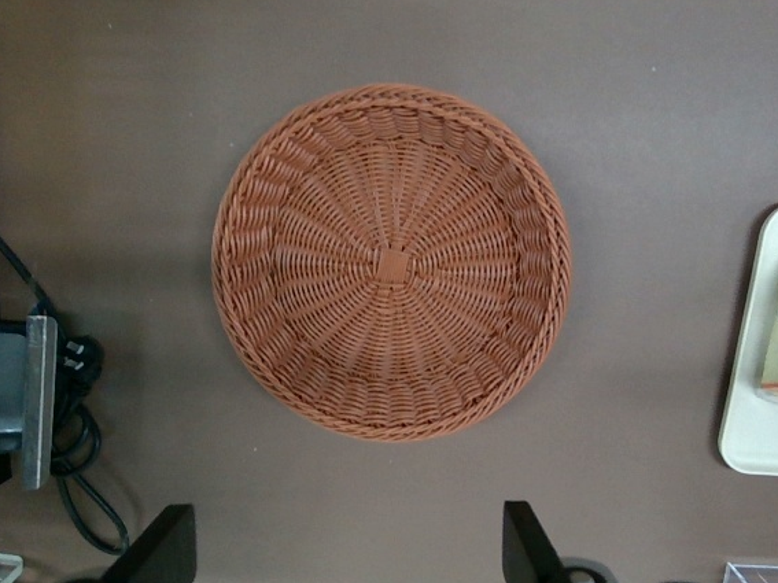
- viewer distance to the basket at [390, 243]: 469 mm
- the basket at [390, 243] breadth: 291 mm
